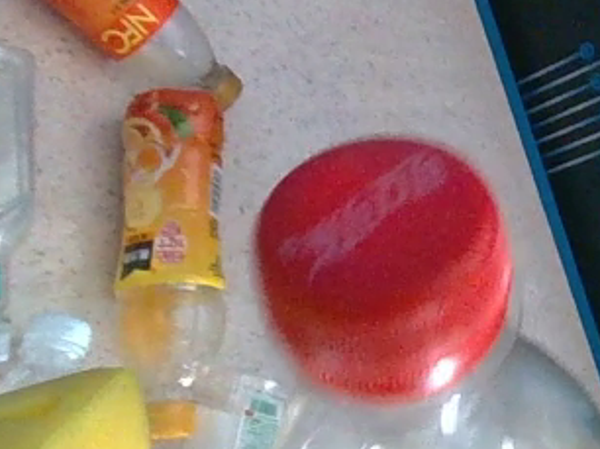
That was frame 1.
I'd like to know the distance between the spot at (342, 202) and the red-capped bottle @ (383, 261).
0.9 cm
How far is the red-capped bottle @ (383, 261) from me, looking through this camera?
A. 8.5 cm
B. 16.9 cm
A.
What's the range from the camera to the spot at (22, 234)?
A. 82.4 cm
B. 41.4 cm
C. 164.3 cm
B.
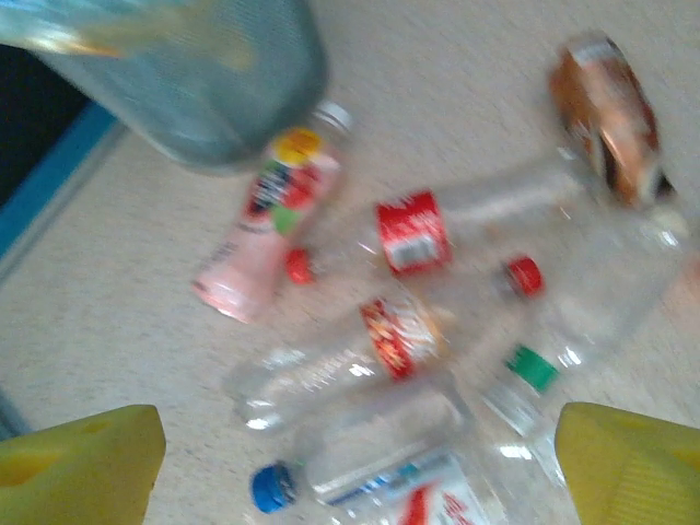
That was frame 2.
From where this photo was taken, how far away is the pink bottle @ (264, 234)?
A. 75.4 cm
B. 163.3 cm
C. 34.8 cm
C.
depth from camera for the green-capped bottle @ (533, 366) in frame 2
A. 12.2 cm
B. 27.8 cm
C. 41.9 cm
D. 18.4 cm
B.
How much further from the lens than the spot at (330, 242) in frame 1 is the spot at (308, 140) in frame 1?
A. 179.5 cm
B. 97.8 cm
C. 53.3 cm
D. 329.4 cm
C.
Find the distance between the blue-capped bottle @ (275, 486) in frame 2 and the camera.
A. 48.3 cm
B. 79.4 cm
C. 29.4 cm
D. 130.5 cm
C.
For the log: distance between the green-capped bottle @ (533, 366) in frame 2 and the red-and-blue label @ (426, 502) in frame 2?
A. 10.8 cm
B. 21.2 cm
A.
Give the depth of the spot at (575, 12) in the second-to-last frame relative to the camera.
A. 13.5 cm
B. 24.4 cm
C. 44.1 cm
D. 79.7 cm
D.
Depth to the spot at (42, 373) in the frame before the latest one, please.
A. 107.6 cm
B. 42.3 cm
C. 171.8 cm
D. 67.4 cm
B.
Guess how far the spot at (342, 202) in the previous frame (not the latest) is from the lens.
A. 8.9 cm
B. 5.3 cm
A.
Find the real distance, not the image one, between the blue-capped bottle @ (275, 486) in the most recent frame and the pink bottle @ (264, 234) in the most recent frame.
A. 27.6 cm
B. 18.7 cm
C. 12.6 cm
B.
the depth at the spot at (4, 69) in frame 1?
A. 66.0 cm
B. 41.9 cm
B.
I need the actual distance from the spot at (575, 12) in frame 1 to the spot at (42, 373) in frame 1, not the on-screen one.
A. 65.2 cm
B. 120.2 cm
A.
